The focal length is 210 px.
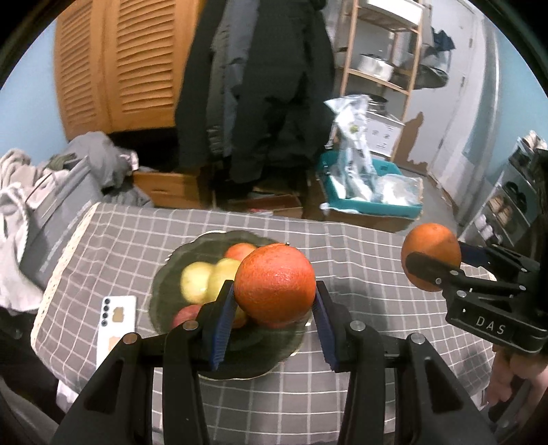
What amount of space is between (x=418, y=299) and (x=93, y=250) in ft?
2.315

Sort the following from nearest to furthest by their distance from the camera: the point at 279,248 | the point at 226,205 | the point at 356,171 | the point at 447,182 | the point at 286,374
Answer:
the point at 279,248, the point at 286,374, the point at 356,171, the point at 226,205, the point at 447,182

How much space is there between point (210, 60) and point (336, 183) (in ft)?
1.784

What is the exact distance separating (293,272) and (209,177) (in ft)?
2.783

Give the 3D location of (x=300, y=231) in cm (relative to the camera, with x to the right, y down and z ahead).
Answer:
(5.6, 0.0, 41.8)

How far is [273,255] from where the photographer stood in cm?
10.4

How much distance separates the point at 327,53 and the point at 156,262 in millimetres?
722

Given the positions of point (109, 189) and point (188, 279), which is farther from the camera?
point (109, 189)

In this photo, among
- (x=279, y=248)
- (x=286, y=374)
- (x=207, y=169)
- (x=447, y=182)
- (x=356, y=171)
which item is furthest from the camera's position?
(x=447, y=182)

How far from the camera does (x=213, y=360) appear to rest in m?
0.062

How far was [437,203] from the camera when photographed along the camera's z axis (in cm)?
133.8

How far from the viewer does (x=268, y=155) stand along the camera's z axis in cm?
68.1

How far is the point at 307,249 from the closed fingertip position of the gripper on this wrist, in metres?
0.276

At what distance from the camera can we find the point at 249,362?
9.32 inches

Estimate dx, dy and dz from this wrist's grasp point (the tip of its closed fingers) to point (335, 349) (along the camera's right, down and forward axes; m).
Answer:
(0.023, 0.008, -0.066)

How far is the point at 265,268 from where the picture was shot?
10.0cm

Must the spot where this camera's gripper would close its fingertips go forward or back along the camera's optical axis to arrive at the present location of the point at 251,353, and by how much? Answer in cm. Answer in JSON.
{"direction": "forward", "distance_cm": 12.5}

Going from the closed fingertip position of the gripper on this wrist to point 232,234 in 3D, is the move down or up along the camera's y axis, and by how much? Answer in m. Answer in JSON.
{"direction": "up", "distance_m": 0.028}

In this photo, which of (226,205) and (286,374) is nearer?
(286,374)

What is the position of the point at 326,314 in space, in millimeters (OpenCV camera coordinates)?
(23, 36, 84)

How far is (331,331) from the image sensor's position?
0.074 metres

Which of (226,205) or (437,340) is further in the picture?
(226,205)

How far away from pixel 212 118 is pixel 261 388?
2.066 feet

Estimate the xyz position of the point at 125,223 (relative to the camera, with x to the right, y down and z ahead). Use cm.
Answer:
(-32.8, -1.8, 38.5)

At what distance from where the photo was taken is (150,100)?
53.1 centimetres

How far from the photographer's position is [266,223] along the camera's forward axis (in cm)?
42.4

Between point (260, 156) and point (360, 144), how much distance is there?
0.965ft
